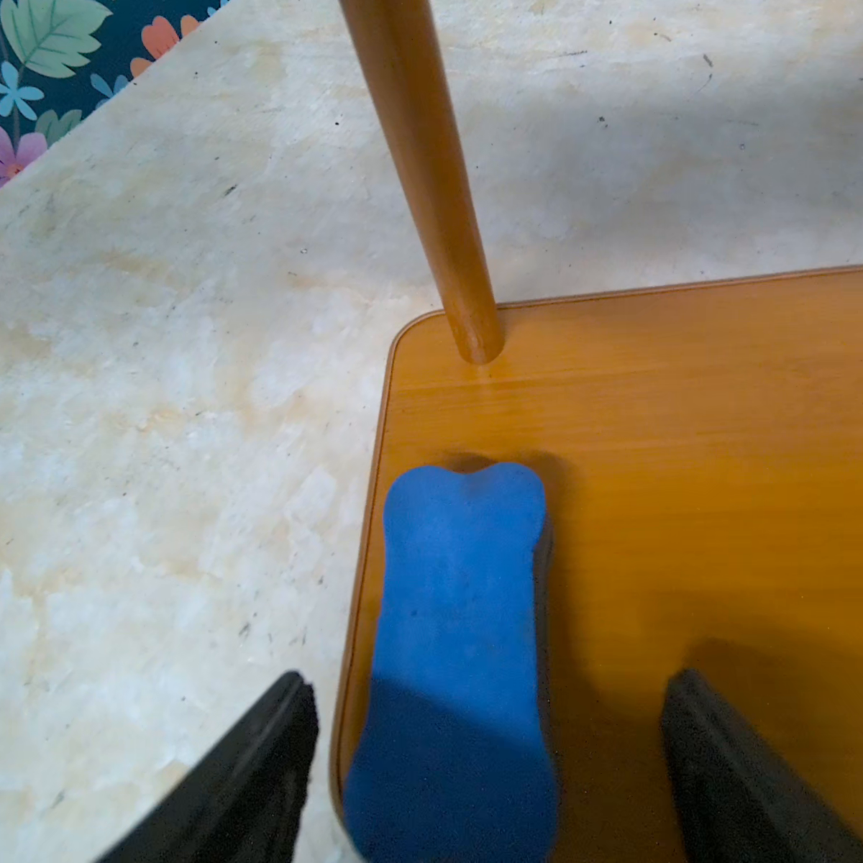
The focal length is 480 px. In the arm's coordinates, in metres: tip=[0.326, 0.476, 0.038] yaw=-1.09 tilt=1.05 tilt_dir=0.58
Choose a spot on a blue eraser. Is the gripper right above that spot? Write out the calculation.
Blue eraser: pixel (449, 792)
Going straight down, the gripper lands at: (475, 695)
Gap right in the picture ≈ -0.003 m
Gap up in the picture ≈ -0.014 m
Picture right, in the arm's axes = (cos(yaw), sin(yaw)) = (cos(-1.09), sin(-1.09)) = (0.462, -0.887)
Picture up, in the arm's axes = (-sin(yaw), cos(yaw)) = (0.887, 0.462)
Move = gap right · picture right + gap up · picture up = -0.003 · (0.462, -0.887) + (-0.014) · (0.887, 0.462) = (-0.014, -0.004) m
Goal = tip + move = (0.326, 0.476) + (-0.014, -0.004) = (0.312, 0.472) m
Length of the move = √((-0.014)² + (-0.004)²) = 0.015 m
Lined up (within 0.02 m)? 0.015 < 0.02, so yes
